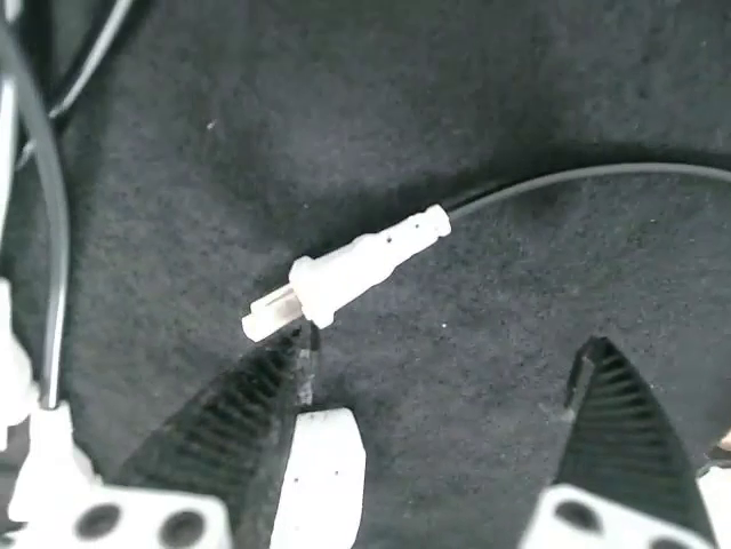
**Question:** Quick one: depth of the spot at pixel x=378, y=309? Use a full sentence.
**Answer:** The estimated depth of the spot at pixel x=378, y=309 from the camera is 15cm.

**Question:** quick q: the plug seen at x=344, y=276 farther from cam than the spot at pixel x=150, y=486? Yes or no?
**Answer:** Yes

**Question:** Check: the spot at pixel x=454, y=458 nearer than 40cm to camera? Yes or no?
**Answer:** Yes

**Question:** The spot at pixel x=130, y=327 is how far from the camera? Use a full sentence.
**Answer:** Relative to the camera, the spot at pixel x=130, y=327 sits at a depth of 14cm.

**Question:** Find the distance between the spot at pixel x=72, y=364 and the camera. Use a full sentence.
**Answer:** From where the picture was taken, the spot at pixel x=72, y=364 is about 15cm away.

